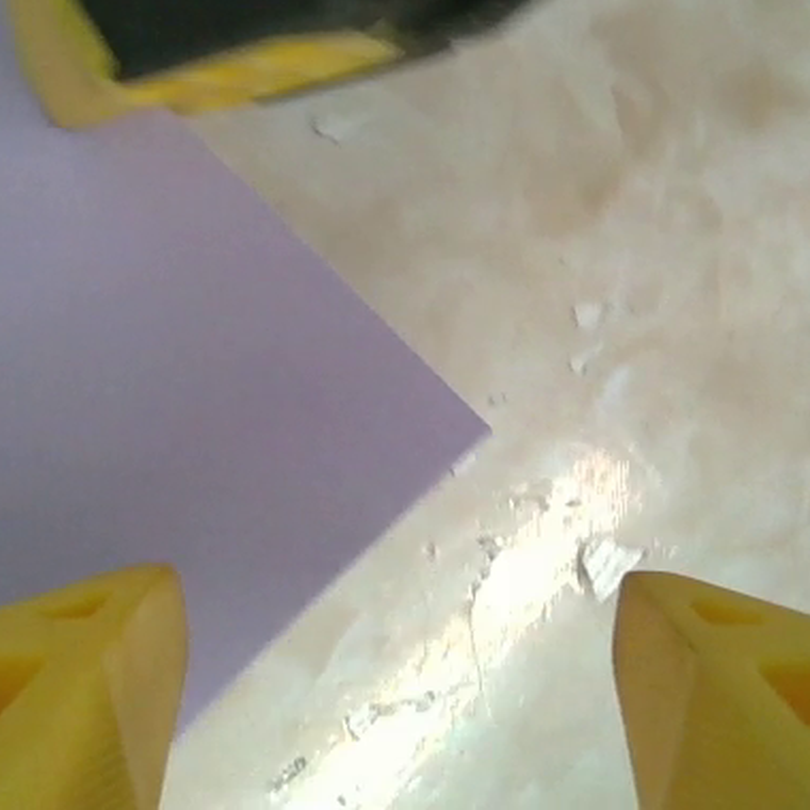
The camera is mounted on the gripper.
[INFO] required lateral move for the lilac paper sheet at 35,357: Left.
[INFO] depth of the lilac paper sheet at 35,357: 15.9 centimetres.
